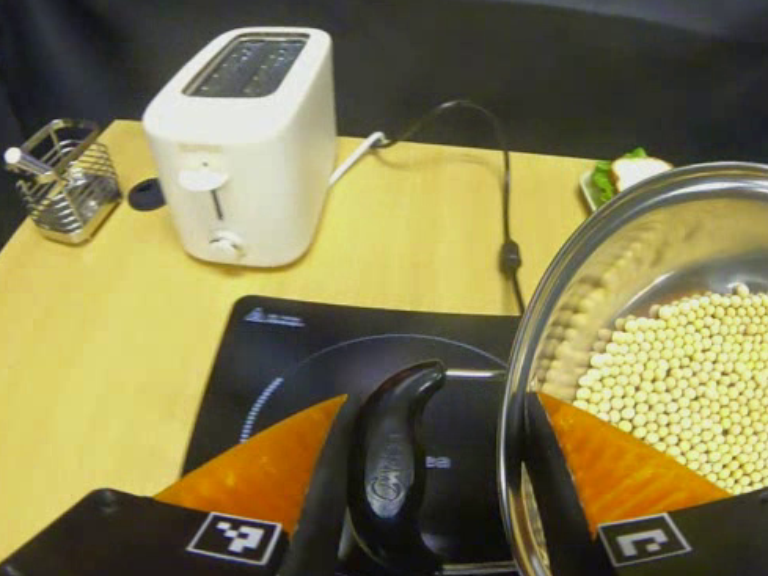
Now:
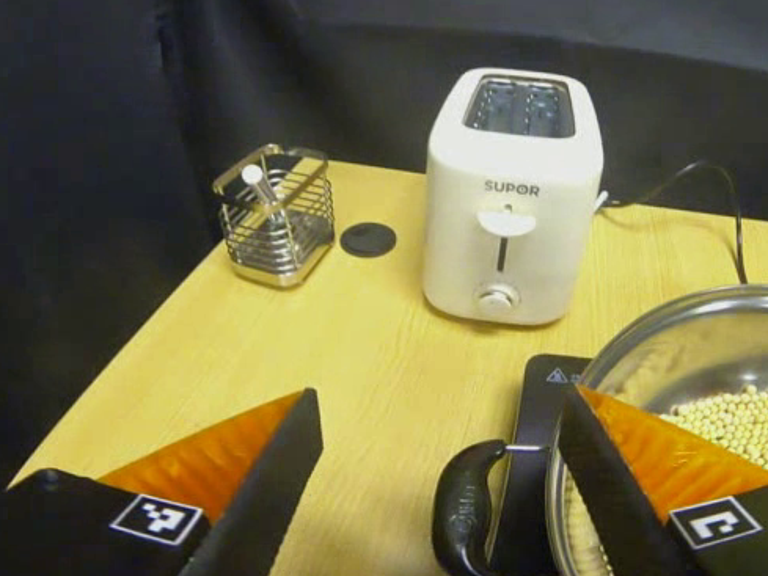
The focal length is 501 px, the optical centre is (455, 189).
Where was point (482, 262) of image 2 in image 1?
[204, 213]
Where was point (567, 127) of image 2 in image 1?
[279, 81]
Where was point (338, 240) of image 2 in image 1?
[125, 197]
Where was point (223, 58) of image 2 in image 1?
[43, 39]
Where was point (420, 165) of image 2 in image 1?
hidden
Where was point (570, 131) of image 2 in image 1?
[278, 85]
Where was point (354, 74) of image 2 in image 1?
[148, 41]
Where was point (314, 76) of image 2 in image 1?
[117, 46]
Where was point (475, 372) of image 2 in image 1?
[216, 311]
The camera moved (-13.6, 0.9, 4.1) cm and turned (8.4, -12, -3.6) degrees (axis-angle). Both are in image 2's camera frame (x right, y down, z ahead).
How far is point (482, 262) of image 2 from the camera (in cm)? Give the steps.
Match in image 1: (204, 213)
Lens distortion: too large to triangulate
Depth by eye ~ 33.7 cm
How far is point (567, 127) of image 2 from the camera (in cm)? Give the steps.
Match in image 1: (279, 81)
Lens distortion: too large to triangulate
Depth by eye ~ 35.7 cm
